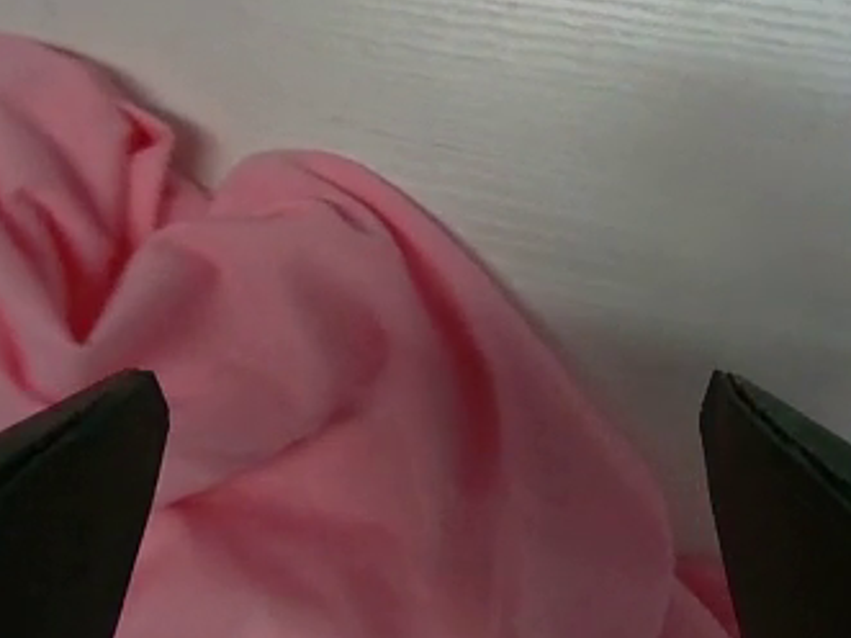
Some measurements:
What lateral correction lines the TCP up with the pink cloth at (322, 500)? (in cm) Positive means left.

3.0

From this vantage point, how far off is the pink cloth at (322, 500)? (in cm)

24.2

